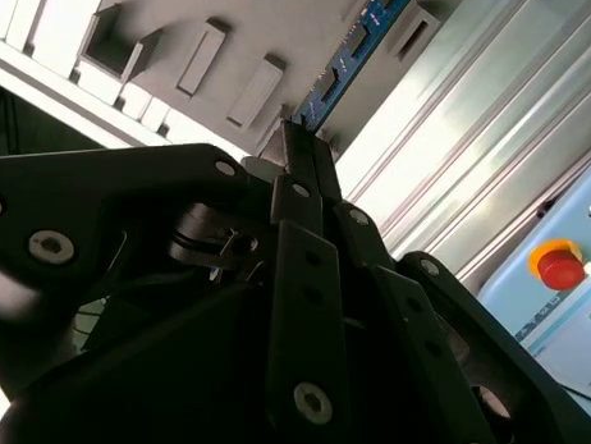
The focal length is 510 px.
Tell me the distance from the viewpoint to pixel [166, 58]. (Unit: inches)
14.1 inches
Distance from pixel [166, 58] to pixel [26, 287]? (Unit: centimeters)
32.4 centimeters
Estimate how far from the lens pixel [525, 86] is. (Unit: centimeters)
35.8 centimeters
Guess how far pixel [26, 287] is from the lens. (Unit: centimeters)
6.5 centimeters
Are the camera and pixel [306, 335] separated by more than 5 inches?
no
